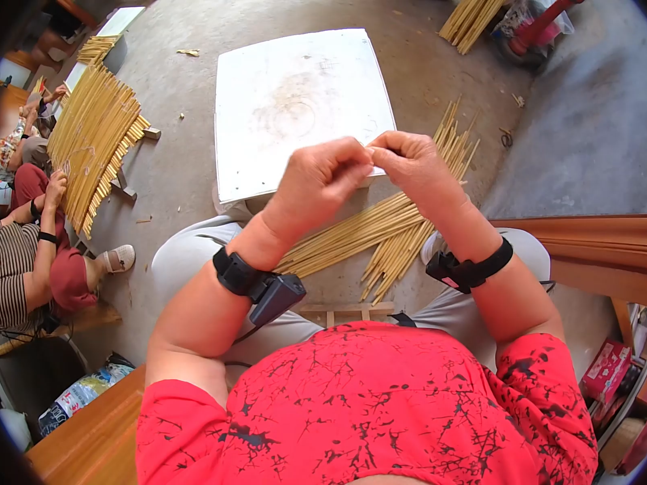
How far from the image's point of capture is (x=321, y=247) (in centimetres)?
73.6

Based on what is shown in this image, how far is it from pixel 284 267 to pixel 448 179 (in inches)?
24.19

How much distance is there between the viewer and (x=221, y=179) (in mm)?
506

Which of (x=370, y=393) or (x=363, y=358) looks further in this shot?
(x=363, y=358)

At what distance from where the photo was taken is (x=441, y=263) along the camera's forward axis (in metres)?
0.28

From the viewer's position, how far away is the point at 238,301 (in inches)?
9.85

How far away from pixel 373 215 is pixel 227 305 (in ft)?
1.83

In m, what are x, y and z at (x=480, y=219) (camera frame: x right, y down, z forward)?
(0.160, -0.023, 0.217)

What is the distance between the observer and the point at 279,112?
49.6 centimetres

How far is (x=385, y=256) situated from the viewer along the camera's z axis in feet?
2.37

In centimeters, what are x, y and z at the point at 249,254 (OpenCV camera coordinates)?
(-7.3, 1.2, 24.0)

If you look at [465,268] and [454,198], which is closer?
[454,198]

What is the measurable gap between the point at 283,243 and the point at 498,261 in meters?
0.23

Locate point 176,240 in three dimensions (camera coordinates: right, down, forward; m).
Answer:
(-0.206, -0.002, 0.304)

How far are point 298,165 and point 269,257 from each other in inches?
3.68

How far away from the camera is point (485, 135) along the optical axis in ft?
2.36

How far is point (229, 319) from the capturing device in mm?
253

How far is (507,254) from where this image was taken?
8.47 inches

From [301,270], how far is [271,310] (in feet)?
1.60

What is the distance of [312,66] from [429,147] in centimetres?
45.0
